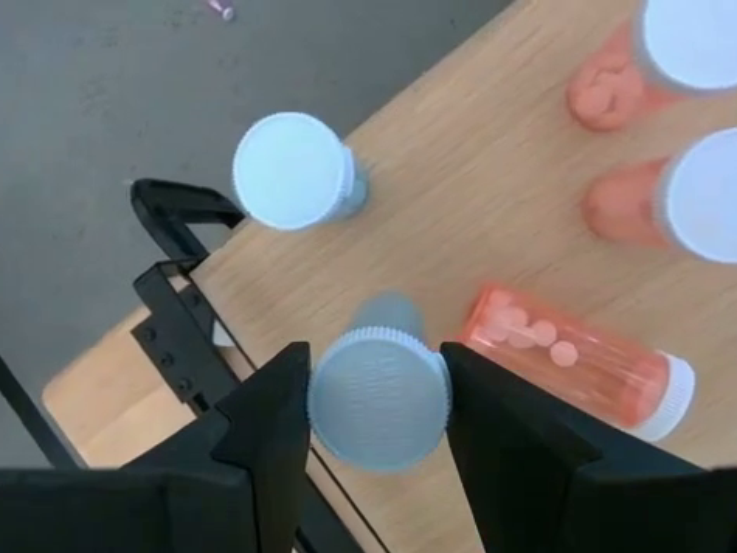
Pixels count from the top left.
(1) Dragging the mouse pointer from the blue bottle @ <376, 403> to the pink bottle @ <582, 358> in this image, which way would it move, right or left?
Solution: right
(2) Pushing the pink bottle @ <582, 358> in a straight line until it touches the blue bottle @ <376, 403>: which way does the pink bottle @ <582, 358> travel in the camera's view, left or right?
Solution: left
